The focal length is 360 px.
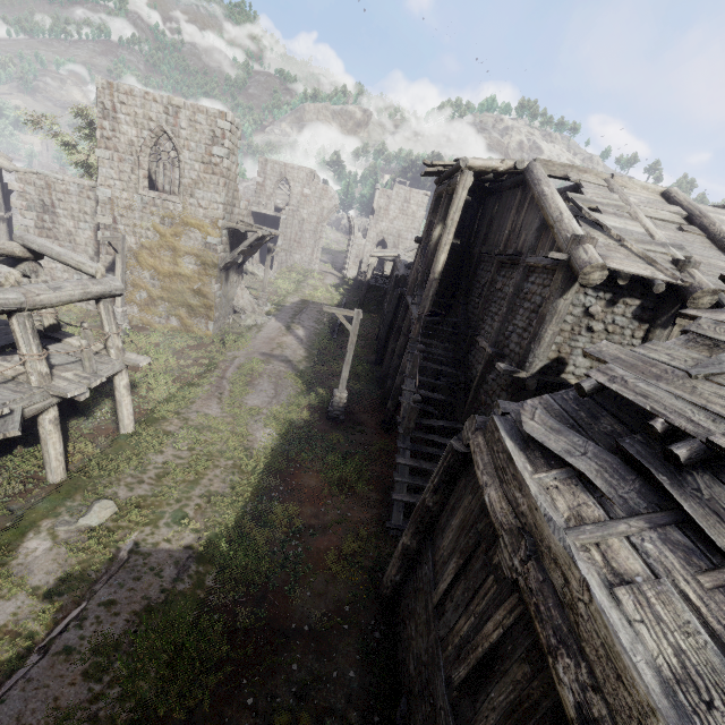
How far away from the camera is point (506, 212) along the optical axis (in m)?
13.5

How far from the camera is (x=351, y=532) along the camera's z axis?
10070mm

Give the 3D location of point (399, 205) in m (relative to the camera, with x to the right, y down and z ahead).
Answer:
(4.17, -17.79, 41.09)

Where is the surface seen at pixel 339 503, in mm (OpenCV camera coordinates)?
(-708, 4301, 11055)

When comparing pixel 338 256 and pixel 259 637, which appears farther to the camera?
pixel 338 256

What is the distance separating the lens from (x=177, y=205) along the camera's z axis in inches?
727

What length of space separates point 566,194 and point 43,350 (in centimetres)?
1479

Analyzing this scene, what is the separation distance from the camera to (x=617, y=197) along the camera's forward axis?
1116cm

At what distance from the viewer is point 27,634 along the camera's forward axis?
20.6 ft

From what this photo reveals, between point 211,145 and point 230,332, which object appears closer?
point 211,145

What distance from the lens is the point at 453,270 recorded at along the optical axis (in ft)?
58.4

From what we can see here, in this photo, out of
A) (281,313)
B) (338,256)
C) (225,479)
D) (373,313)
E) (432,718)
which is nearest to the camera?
(432,718)

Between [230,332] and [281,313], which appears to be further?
[281,313]

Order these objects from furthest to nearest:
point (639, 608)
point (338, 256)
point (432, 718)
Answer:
point (338, 256) → point (432, 718) → point (639, 608)

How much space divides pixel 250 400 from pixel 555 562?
13610 mm

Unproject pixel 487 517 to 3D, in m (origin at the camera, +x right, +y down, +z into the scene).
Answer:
(1.72, 2.12, 4.97)

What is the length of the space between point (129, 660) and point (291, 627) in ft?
9.33

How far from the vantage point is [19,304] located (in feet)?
26.4

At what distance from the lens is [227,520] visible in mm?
9367

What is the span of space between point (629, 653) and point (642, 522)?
131 centimetres

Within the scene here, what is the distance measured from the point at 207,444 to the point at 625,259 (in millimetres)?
12939

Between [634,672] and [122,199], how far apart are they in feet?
76.8

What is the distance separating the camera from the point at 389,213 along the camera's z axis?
41.4 metres
